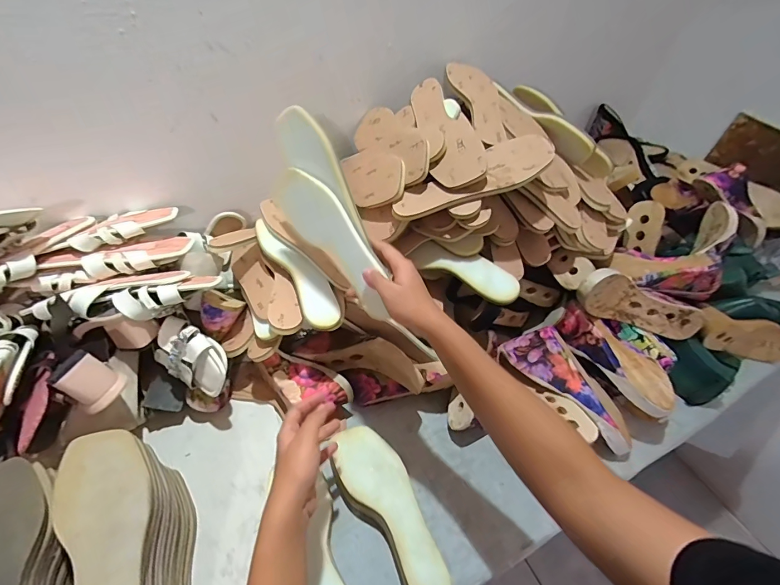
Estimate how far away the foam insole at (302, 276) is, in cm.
58.9
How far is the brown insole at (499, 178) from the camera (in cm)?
55.6
